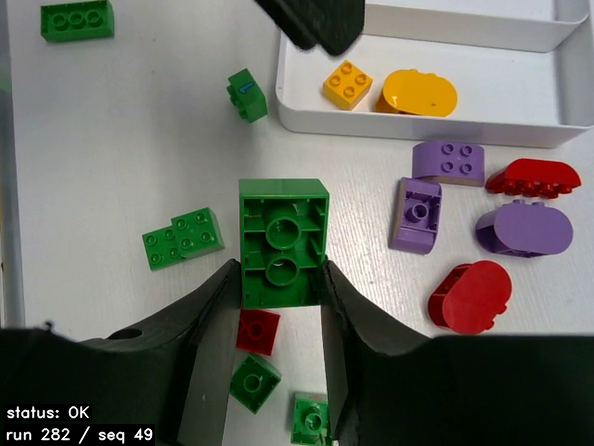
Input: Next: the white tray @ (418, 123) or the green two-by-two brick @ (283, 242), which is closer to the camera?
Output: green two-by-two brick
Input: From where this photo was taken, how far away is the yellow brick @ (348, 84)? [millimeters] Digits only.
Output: 318
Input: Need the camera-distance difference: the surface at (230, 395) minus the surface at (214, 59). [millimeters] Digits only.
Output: -56
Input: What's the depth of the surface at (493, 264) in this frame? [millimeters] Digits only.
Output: 281
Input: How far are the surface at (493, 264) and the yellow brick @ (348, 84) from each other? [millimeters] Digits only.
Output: 192
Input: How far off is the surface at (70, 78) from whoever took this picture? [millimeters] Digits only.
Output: 343
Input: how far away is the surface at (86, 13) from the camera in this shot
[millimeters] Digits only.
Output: 343
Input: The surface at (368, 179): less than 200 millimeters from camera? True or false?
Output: False.
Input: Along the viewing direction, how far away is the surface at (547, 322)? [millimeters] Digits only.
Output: 304
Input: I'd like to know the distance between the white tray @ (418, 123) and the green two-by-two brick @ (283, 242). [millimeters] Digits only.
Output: 215
